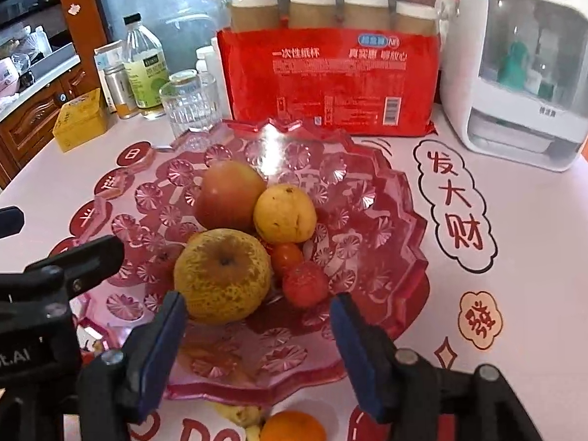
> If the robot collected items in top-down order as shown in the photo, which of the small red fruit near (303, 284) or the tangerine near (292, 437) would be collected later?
the tangerine
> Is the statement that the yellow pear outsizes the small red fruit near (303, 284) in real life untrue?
no
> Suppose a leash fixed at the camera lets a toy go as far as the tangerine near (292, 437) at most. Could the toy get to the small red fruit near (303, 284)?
no
